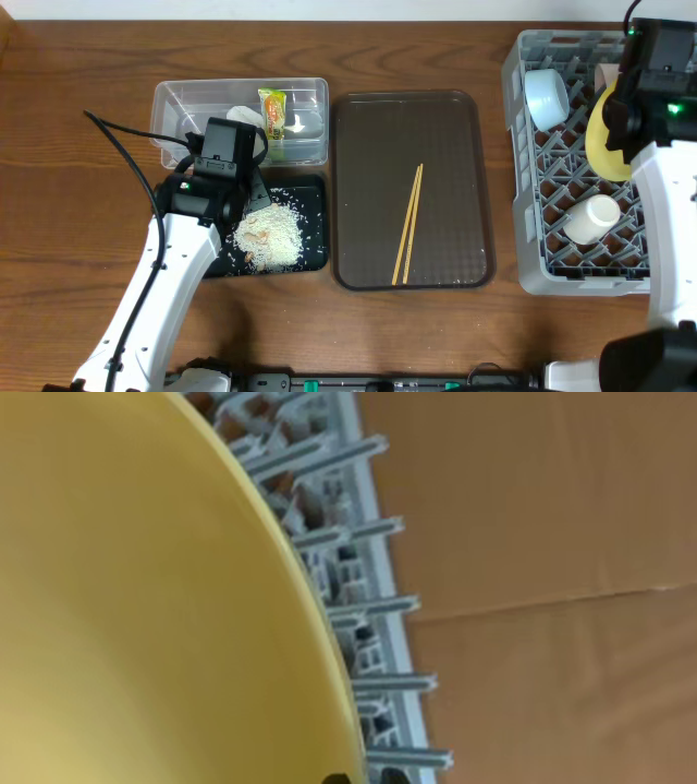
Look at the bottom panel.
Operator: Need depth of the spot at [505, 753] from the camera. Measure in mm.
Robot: 513
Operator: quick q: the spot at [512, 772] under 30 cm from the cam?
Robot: no
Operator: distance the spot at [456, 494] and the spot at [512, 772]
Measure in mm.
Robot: 223
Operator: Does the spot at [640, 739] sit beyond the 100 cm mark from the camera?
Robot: no
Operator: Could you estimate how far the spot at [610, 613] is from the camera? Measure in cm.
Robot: 44.3
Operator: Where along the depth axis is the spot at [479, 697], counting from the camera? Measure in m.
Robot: 0.519
